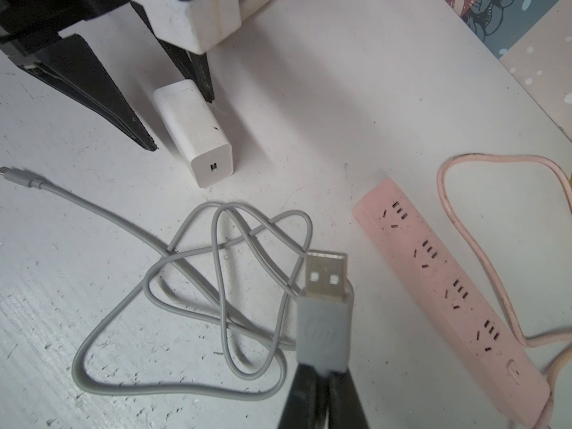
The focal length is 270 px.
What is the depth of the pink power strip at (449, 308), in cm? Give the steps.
Real size ≈ 4.9 cm
Opposite edges: (432, 321), (477, 288)
Size in the image = √((477 − 432)² + (321 − 288)²) = 56 px
Depth = focal length × real size ÷ size in the image = 270 × 4.9 ÷ 56 = 23.6 cm
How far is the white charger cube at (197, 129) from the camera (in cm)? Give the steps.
Real size ≈ 3.3 cm
Opposite edges: (174, 142), (216, 120)
Size in the image = √((216 − 174)² + (142 − 120)²) = 47 px
Depth = focal length × real size ÷ size in the image = 270 × 3.3 ÷ 47 = 19.0 cm
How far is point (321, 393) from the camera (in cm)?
8.1
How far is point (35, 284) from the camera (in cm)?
18.4
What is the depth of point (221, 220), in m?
0.229
